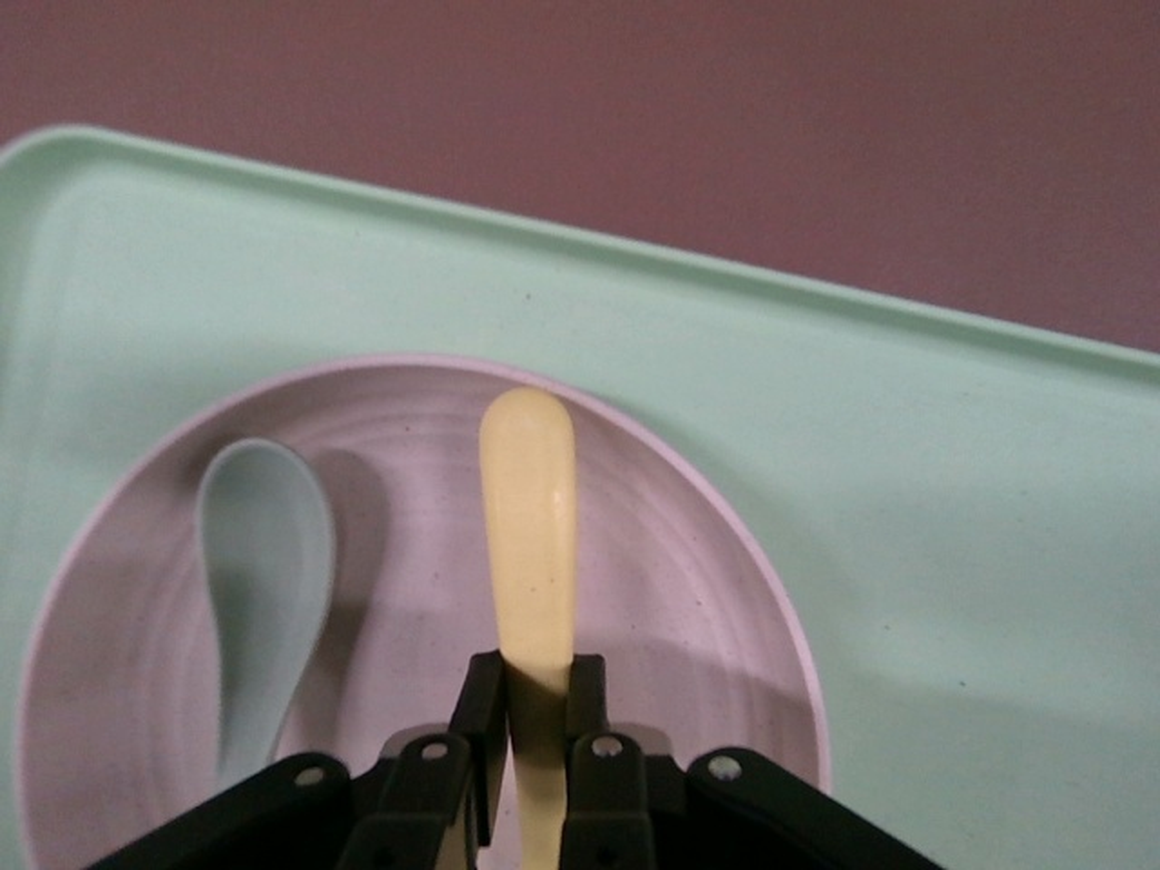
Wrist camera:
**Question:** Please estimate the real-world length of the spoon at (263, 508), taking its longest visible dimension.
[A] 3 inches
[B] 1 inch
[C] 13 inches
[D] 6 inches
**Answer:** A

**Question:** In this picture, how far from the camera is the tray?
[A] 2 inches
[B] 4 inches
[C] 7 inches
[D] 13 inches
**Answer:** C

